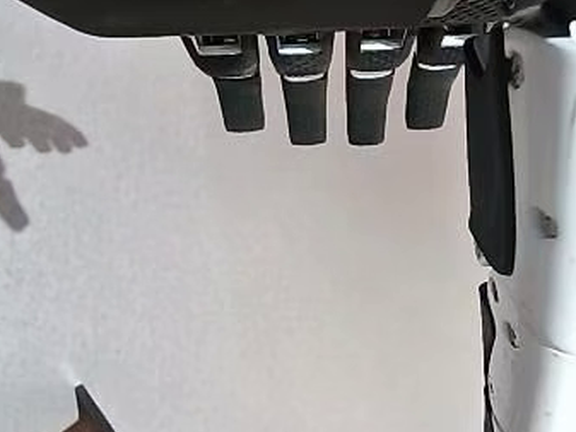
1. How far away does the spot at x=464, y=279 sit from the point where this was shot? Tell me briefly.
About 119.0 centimetres.
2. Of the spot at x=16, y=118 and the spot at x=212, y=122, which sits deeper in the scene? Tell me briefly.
The spot at x=212, y=122, by depth.
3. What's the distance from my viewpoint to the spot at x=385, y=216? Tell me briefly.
The spot at x=385, y=216 sits about 99.7 centimetres away.
